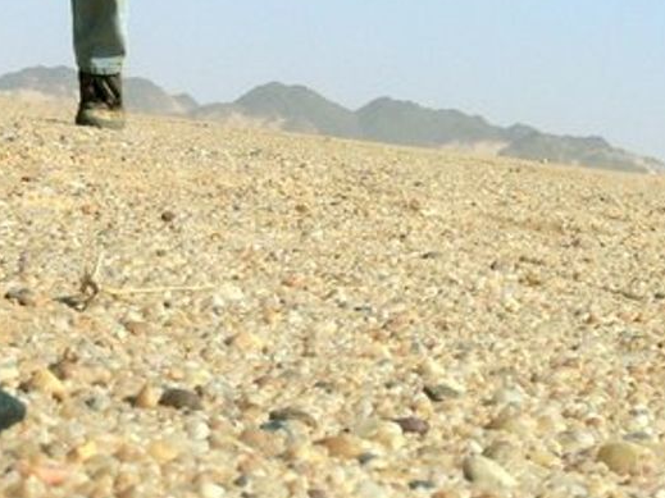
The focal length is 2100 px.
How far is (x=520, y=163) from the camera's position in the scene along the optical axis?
32.1 ft

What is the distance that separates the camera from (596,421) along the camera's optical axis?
121 inches

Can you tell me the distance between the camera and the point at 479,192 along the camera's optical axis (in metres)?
6.43

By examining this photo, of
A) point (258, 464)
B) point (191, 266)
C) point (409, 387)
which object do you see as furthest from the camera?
point (191, 266)

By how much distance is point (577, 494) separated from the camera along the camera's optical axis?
2.61 m

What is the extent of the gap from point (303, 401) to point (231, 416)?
0.57 ft

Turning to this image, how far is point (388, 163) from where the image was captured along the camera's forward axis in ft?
24.7

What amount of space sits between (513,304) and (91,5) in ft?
9.16

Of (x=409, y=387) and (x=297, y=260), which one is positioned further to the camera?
(x=297, y=260)

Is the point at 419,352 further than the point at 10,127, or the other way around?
the point at 10,127

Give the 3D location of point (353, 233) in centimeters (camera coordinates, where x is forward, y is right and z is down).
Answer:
(477, 5, -3)

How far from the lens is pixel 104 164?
5.47 metres

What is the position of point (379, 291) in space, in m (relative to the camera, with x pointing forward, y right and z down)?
(4.00, 0.09, 0.08)

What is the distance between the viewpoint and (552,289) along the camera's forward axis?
4.29 meters

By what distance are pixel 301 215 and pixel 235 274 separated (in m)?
1.02

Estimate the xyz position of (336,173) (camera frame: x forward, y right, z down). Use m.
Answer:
(6.29, 0.01, -0.23)

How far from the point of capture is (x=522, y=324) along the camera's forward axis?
3.82 meters

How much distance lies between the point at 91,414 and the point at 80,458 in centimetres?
25

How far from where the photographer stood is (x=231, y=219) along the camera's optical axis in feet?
15.6

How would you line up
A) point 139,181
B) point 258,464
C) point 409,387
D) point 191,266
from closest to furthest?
point 258,464 < point 409,387 < point 191,266 < point 139,181

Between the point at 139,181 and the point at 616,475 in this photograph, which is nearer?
the point at 616,475

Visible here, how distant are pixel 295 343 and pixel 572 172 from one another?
20.0 ft

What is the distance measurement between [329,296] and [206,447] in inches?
48.1
